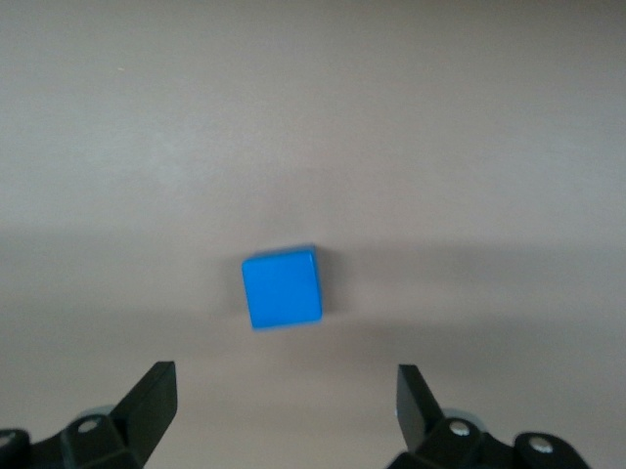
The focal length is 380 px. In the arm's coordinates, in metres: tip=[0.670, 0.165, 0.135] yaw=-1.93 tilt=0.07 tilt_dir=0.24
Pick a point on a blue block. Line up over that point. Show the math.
Blue block: pixel (281, 280)
Going straight down, the gripper lands at: (303, 315)
Error right in the picture ≈ -0.015 m
Error up in the picture ≈ 0.024 m
Picture right, in the arm's axes = (cos(yaw), sin(yaw)) = (cos(-1.93), sin(-1.93)) = (-0.352, -0.936)
Picture up, in the arm's axes = (-sin(yaw), cos(yaw)) = (0.936, -0.352)
Move = error right × picture right + error up × picture up = -0.015 × (-0.352, -0.936) + 0.024 × (0.936, -0.352) = (0.028, 0.006) m
Goal = tip + move = (0.670, 0.165) + (0.028, 0.006) = (0.698, 0.171) m
Length of the move = √(0.028² + 0.006²) = 0.029 m
Lined up to begin with (within 0.02 m)? 0.029 ≥ 0.02, so no
